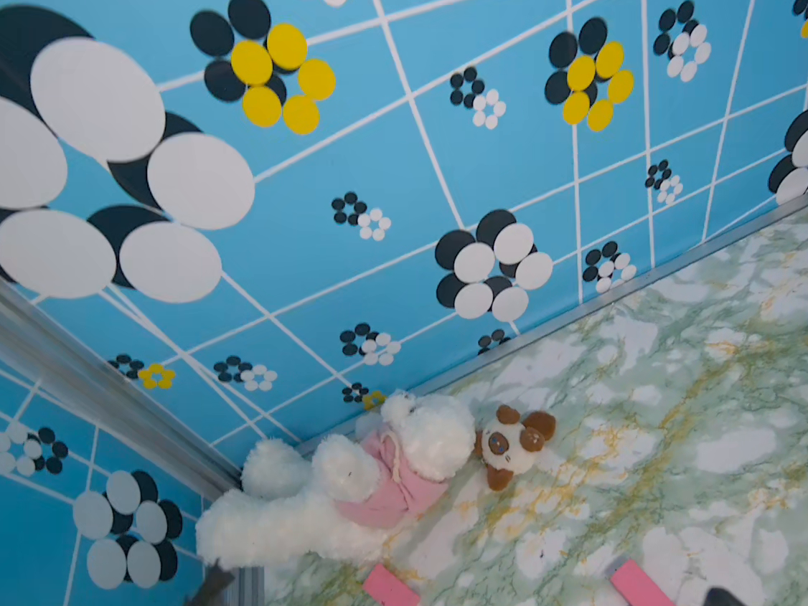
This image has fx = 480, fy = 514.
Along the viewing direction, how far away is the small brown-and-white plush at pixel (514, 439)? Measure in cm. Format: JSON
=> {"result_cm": 56.5}
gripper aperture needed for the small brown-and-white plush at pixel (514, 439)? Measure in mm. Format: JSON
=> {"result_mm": 73}
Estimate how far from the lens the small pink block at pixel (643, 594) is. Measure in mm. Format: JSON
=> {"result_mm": 449}
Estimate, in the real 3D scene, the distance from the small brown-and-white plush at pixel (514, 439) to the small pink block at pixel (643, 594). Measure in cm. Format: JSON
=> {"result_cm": 19.4}
